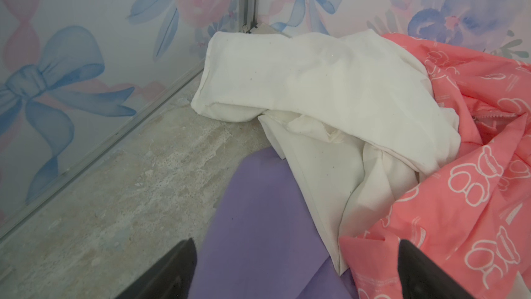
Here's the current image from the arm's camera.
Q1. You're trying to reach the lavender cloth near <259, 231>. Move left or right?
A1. Left

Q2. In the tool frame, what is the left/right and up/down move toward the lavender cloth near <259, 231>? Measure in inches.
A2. 1.3 in to the left, then 3.6 in down

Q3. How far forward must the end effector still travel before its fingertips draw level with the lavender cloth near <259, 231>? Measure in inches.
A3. Approximately 3.3 in

